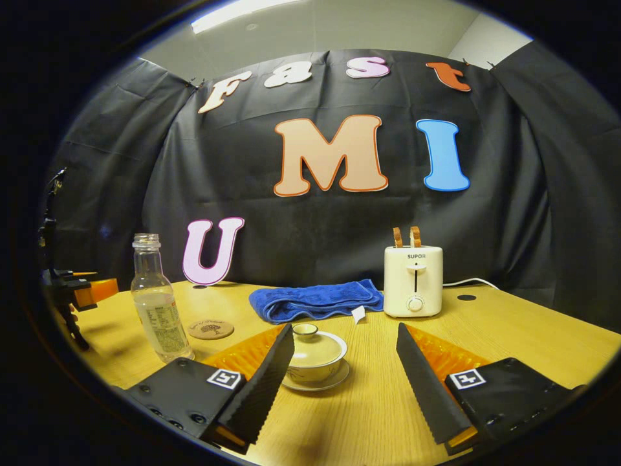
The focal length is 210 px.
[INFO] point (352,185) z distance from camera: 66.0 cm.
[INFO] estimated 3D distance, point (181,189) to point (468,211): 123.4 cm.
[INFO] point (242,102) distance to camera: 77.7 cm.
